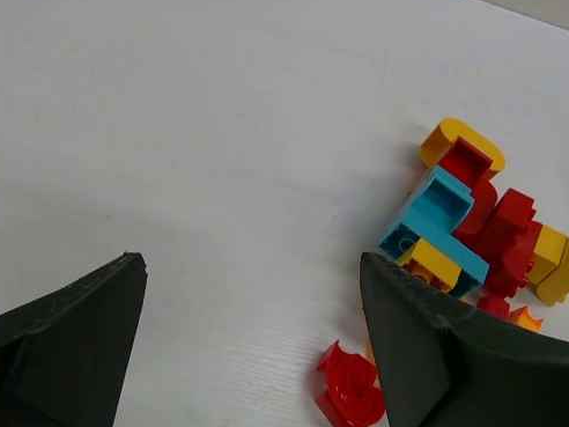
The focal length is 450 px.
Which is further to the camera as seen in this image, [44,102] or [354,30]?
[354,30]

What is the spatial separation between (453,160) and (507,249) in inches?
2.97

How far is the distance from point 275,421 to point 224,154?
0.195 m

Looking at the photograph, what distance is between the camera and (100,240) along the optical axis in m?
0.296

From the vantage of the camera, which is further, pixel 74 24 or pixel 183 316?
pixel 74 24

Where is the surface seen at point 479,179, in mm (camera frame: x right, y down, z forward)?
(144, -25, 340)

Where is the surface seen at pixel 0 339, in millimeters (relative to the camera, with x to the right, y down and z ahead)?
(-50, 22, 77)

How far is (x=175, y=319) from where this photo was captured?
11.19 inches

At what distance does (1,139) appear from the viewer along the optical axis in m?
0.311

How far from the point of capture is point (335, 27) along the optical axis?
0.468 metres

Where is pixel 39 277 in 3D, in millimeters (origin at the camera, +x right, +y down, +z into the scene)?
(-152, 40, 274)

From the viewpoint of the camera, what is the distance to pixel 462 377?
0.242 feet

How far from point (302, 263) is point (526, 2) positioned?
1.551 feet

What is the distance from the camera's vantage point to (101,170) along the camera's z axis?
1.049 ft

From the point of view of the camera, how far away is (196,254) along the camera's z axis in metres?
0.309

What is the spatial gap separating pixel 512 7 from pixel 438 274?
0.459 metres

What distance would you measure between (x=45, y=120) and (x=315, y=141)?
212mm

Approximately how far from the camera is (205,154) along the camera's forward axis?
13.78 inches

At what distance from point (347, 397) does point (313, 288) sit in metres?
0.077

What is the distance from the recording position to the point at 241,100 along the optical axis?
387 millimetres

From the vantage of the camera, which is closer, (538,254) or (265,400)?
(265,400)

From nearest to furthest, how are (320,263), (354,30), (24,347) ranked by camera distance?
(24,347), (320,263), (354,30)

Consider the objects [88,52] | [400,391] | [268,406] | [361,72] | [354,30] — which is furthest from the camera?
[354,30]
